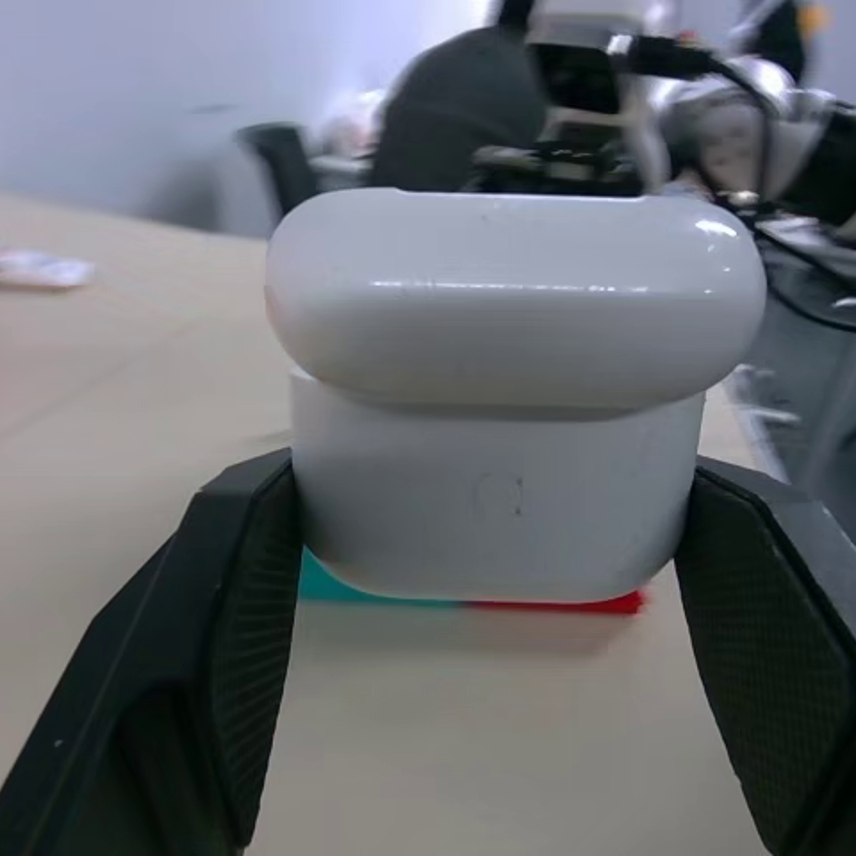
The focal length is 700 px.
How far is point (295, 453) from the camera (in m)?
0.091
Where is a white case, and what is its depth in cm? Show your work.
Location: (509, 412)
Edge pixels: (291, 391), (703, 402)
Apparent span = √((703 − 291)² + (402 − 391)²) = 412 px
Physical span ≈ 5.0 cm
Depth = focal length × physical span ÷ apparent span = 700 × 5.0 ÷ 412 = 8.5 cm
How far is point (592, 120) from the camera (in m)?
0.345
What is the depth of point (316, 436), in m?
0.086
